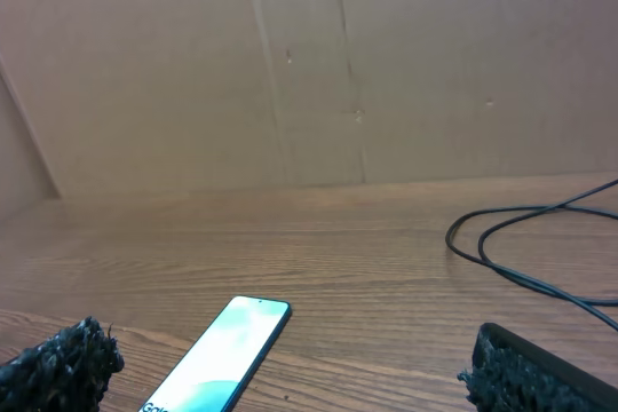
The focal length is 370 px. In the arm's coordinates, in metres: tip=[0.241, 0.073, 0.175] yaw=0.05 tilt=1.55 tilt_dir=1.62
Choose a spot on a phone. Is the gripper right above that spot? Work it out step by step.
Phone: at (205, 382)
Going straight down, the gripper lands: below the image
Offset right in the image ≈ -0.118 m
Offset up in the image ≈ 0.150 m
Image right, in the arm's axes = (cos(yaw), sin(yaw)) = (cos(0.05), sin(0.05)) = (0.999, 0.050)
Image up, in the arm's axes = (-sin(yaw), cos(yaw)) = (-0.050, 0.999)
Move = offset right × image right + offset up × image up = -0.118 × (0.999, 0.050) + 0.150 × (-0.050, 0.999) = (-0.125, 0.144) m
Target = tip + move = (0.241, 0.073) + (-0.125, 0.144) = (0.116, 0.217) m
Distance to move = √((-0.125)² + 0.144²) = 0.191 m
Lined up (within 0.02 m)? 0.191 ≥ 0.02, so no
